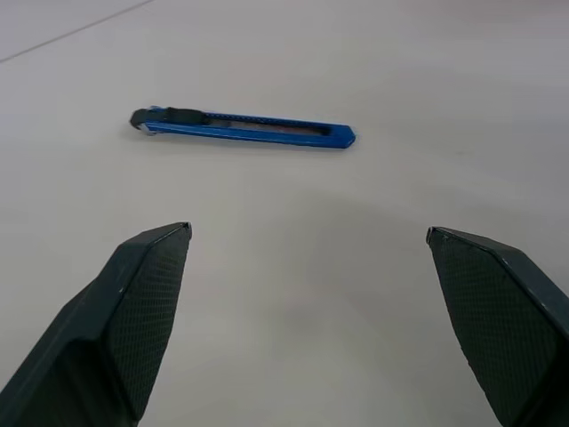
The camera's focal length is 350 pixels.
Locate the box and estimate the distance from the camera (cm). Not visible
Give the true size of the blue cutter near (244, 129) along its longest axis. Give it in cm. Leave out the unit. 12.1
